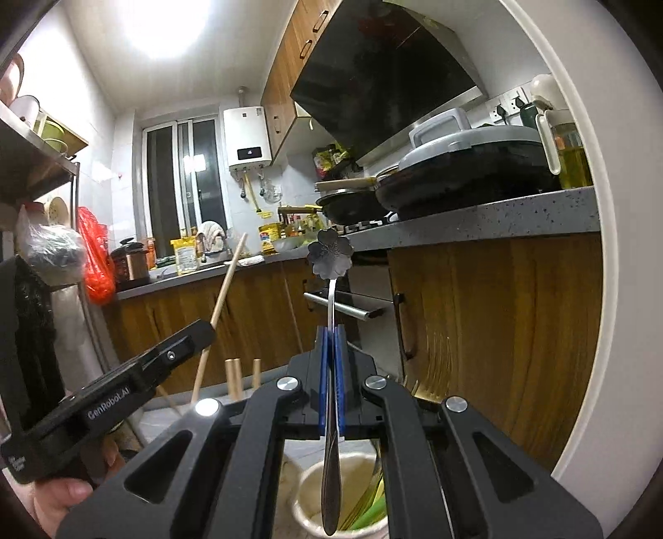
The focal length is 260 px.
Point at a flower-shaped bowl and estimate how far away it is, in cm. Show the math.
Pixel: (330, 253)
Edge pixels: (315, 275), (344, 236)
Span in pixels = sqrt((344 - 315)**2 + (275 - 236)**2) = 49 px
Physical span ~ 2.7 cm
Distance from the camera = focal length * physical span / span in pixels = 260 * 2.7 / 49 = 14.3 cm
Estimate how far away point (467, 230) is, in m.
0.294
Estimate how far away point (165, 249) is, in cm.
179.8
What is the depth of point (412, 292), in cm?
47.3
